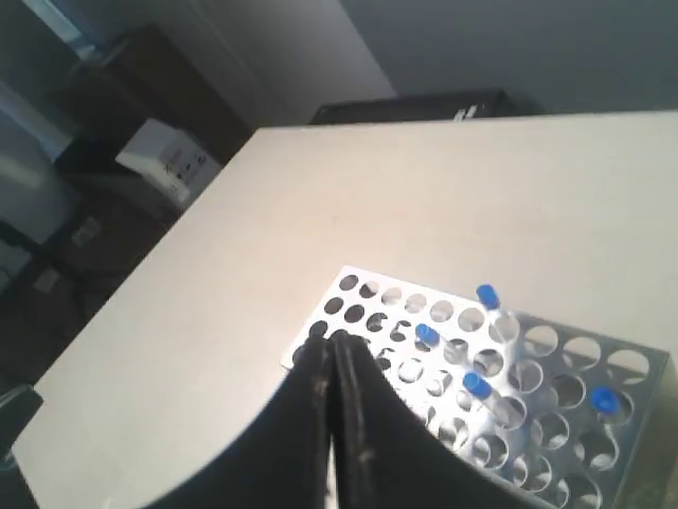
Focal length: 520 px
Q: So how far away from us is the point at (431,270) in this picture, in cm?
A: Approximately 58.1 centimeters
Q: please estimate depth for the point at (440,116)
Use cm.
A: Approximately 100.1 centimeters
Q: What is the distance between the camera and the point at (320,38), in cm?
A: Approximately 133.6 centimeters
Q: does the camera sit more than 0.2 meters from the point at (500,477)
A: Yes
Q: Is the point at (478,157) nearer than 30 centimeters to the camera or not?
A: No
